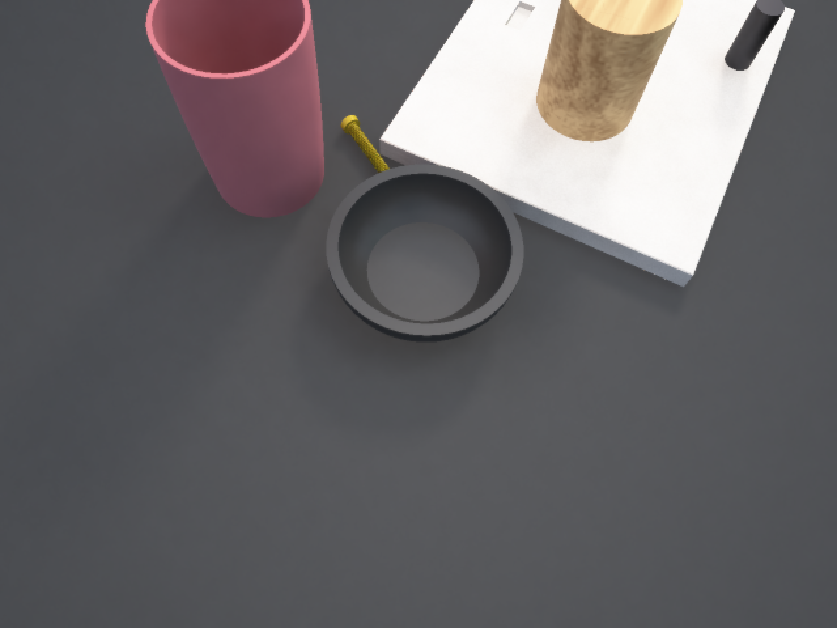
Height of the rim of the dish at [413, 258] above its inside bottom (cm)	1.9 cm
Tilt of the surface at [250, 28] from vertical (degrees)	1°
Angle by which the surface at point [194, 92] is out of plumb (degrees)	0°
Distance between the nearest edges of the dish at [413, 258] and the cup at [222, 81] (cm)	1.9 cm
